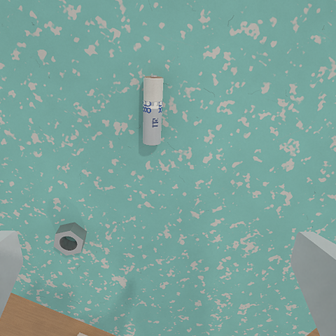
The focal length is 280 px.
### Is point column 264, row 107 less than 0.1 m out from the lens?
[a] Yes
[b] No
[b] No

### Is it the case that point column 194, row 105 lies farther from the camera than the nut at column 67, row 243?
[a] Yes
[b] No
[b] No

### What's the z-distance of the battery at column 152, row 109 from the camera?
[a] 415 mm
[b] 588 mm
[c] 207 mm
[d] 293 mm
[c] 207 mm

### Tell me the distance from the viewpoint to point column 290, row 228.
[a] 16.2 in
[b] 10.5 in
[b] 10.5 in

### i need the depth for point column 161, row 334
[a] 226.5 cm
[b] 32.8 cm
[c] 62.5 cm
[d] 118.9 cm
[b] 32.8 cm

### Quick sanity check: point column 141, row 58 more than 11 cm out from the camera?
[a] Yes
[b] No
[a] Yes

